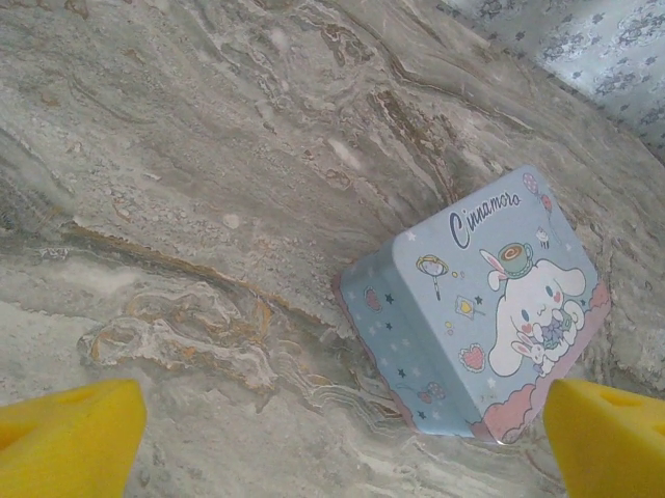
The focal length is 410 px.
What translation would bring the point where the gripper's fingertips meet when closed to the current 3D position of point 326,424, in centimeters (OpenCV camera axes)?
(-0.4, 7.2, 15.4)

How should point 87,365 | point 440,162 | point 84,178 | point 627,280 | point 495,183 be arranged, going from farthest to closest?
1. point 627,280
2. point 440,162
3. point 495,183
4. point 84,178
5. point 87,365

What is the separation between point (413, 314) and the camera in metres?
0.220

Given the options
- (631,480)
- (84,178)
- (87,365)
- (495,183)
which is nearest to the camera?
(631,480)

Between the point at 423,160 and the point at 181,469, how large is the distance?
29.6 cm

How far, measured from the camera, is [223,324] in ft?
0.769

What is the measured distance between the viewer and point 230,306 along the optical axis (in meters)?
0.239

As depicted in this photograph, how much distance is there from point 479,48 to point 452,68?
7.9 centimetres

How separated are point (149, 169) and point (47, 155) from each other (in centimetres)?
5.0

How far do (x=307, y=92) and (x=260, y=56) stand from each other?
1.72 inches

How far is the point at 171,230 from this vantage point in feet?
0.774

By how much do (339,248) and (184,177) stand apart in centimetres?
11.3

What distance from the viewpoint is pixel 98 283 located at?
20.8cm

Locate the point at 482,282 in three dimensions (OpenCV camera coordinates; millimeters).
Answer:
(91, 20, 242)

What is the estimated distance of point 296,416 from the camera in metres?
0.239

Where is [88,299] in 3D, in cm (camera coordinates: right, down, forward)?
(-12.2, 2.5, 20.4)

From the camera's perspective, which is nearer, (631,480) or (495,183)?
(631,480)

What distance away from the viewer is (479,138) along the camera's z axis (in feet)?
1.376

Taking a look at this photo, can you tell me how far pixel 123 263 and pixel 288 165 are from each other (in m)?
0.128

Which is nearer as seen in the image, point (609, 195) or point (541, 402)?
point (541, 402)

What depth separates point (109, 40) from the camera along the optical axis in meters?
0.252

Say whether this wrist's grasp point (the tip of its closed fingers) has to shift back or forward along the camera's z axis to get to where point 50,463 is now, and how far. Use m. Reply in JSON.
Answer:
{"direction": "back", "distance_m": 0.028}

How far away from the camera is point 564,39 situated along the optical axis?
1.676ft

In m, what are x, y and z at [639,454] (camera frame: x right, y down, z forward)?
(0.050, 0.033, 0.065)

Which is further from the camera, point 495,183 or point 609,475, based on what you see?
point 495,183

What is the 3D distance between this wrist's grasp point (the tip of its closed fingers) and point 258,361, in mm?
154

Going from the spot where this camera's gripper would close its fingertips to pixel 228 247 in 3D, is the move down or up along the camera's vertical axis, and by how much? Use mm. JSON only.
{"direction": "up", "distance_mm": 36}
